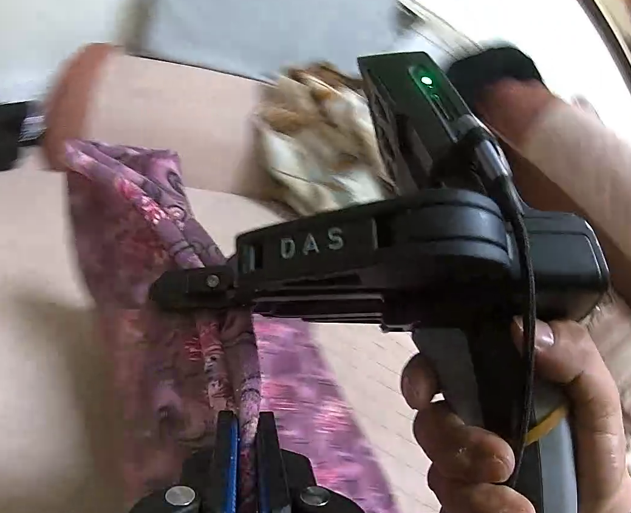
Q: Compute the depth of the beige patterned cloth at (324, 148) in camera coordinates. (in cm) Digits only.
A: 70.0
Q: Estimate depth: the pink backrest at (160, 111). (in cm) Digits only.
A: 63.7
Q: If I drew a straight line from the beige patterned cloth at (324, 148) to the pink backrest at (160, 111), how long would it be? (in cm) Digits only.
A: 32.0
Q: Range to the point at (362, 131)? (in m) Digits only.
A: 0.660
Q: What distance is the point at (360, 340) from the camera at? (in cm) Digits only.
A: 49.6
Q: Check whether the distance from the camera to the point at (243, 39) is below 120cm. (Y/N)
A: Y.
